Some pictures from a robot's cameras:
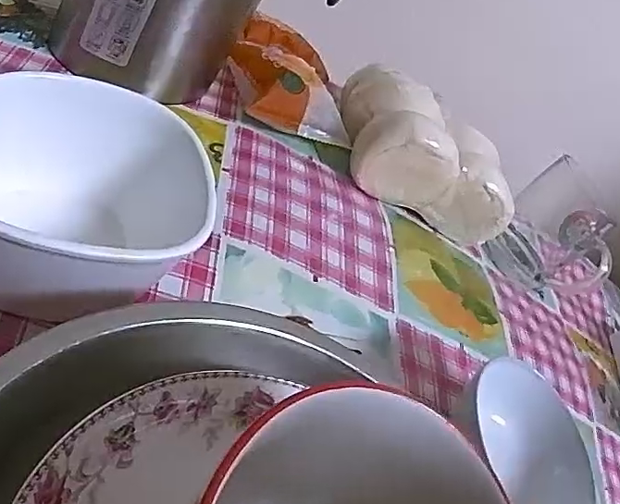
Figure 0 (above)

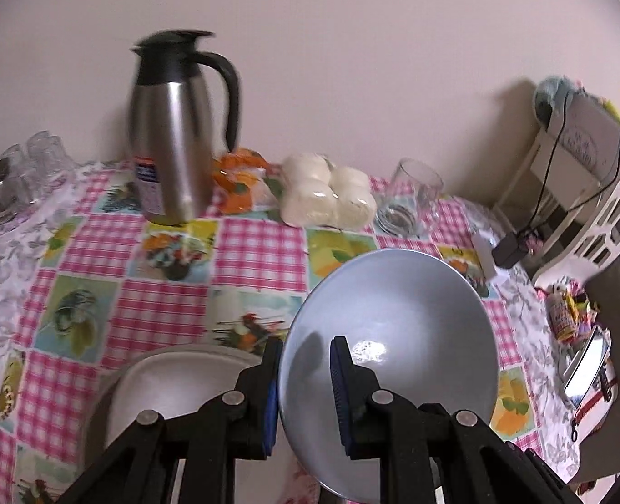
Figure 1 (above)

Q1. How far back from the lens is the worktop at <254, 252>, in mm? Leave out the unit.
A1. 377

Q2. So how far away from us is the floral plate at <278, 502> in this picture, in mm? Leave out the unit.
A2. 161

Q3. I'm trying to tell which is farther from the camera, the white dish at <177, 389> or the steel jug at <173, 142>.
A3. steel jug

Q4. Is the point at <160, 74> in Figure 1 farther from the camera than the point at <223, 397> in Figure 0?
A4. Yes.

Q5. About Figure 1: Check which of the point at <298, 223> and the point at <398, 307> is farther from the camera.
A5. point at <298, 223>

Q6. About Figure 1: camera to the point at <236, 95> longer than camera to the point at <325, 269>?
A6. No.

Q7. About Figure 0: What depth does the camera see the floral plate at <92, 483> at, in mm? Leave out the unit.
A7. 144

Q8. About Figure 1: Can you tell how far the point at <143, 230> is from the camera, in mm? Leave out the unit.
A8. 365

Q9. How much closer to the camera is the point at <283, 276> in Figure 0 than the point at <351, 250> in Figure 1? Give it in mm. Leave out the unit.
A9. 97

